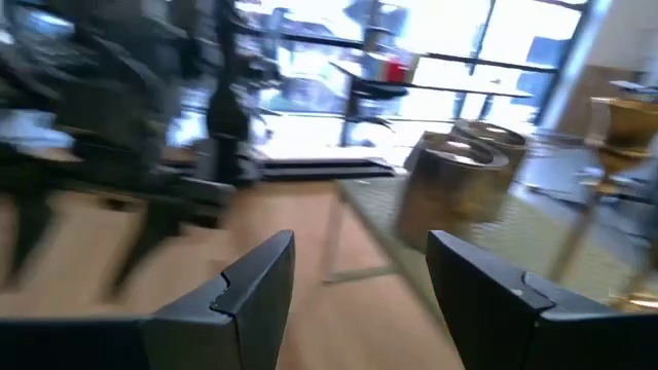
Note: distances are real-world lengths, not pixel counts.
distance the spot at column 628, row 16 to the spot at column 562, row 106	1.2 m
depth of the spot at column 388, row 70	2.3 m
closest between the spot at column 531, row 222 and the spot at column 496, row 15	the spot at column 531, row 222
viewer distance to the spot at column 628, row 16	4.2 m
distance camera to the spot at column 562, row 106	4.7 m
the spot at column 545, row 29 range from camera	4.3 m
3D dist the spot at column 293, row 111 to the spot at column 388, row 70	1.7 m
